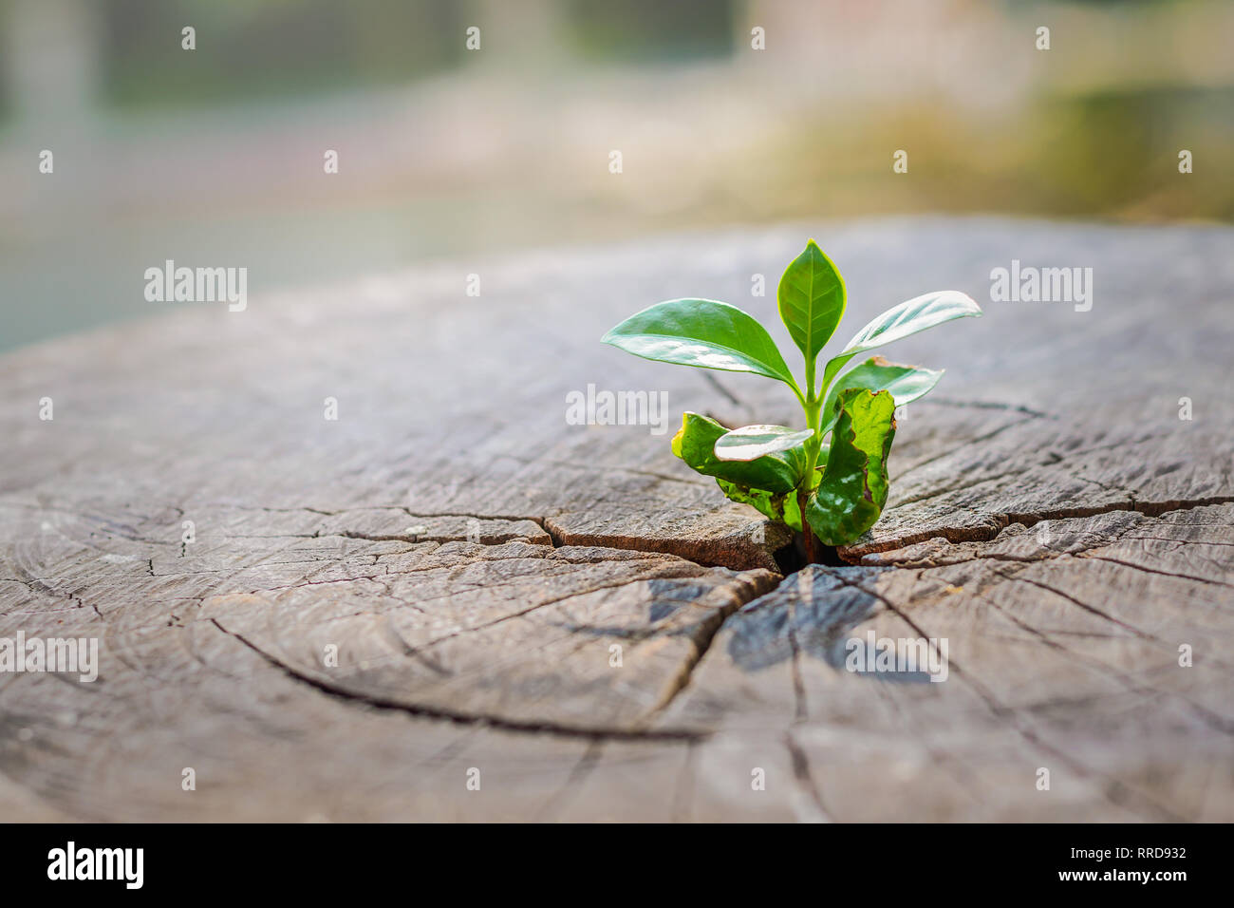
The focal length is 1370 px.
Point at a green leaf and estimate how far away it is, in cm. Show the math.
Location: (702, 339)
Opposite edges: (608, 331), (781, 356)
Size in the image = √((781 - 608)² + (356 - 331)²) = 175 px
True size ≈ 4.7 cm
Depth = focal length × true size / size in the image = 1370 × 4.7 / 175 = 36.8 cm
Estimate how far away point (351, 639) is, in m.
0.345
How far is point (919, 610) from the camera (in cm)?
34.5
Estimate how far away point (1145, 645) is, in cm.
32.8
